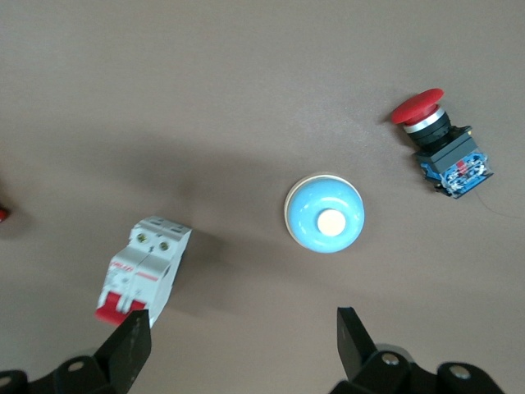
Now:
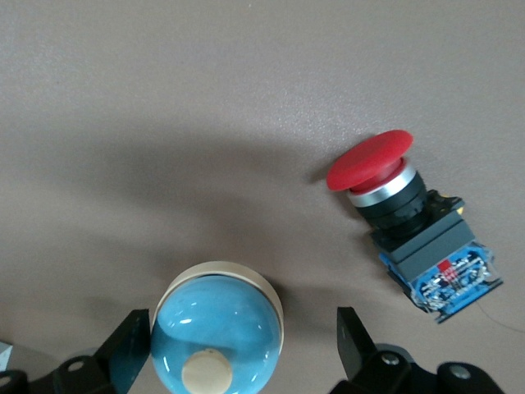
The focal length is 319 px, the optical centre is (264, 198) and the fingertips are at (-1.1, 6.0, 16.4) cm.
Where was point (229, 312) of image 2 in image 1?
[337, 193]
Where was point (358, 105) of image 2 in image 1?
[407, 76]
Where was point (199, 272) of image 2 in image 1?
[312, 177]
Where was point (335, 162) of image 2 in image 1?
[395, 109]
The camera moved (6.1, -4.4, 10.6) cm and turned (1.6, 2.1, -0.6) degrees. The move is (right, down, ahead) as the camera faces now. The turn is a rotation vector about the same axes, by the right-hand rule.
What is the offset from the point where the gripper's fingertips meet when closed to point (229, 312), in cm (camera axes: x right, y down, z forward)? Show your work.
In image 1: (337, 193)
Lens distortion: small
Without the rotation = (337, 193) rotated by (-1.6, -2.1, 0.6) degrees = (325, 203)
Disparity in y = 203 - 312 = -109 px
Pixels from centre = 203 - 198 = 5 px
Depth = (focal length * move down - pixels from centre * move ahead) / disparity = (319 * (-4.4) - 5 * 10.6) / (-109) = (-1403.6 - 53) / (-109) = -1456.6 / (-109) = 13.4 cm
Right of the camera = (x - centre x) * depth / focal length = (229 - 264) * 13.4 / 319 = -1.5 cm
Down from the camera = (y - centre y) * depth / focal length = (312 - 198) * 13.4 / 319 = 4.8 cm
From the fingertips = (right, down, depth) - fingertips = (-1.5, 4.8, 13.4) - (-1.1, 6.0, 16.4) = (-0.4, -1.2, -3.0) cm
Would the fingertips close on that exact spot? maybe
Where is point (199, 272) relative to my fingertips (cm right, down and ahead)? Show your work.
In image 1: (312, 177)
Lens distortion: small
Without the rotation = (312, 177) rotated by (-1.6, -2.1, 0.6) degrees = (300, 186)
Disparity in x = 300 - 199 = 101 px
Pixels from centre = 300 - 264 = 36 px
Depth = (focal length * move right - pixels from centre * move ahead) / disparity = (319 * 6.1 - 36 * 10.6) / 101 = (1945.9 - 381.6) / 101 = 1564.3 / 101 = 15.5 cm
Right of the camera = (x - centre x) * depth / focal length = (199 - 264) * 15.5 / 319 = -3.2 cm
Down from the camera = (y - centre y) * depth / focal length = (272 - 198) * 15.5 / 319 = 3.6 cm
From the fingertips = (right, down, depth) - fingertips = (-3.2, 3.6, 15.5) - (-1.1, 6.0, 16.4) = (-2.1, -2.4, -0.9) cm
Would the fingertips close on that exact spot? no
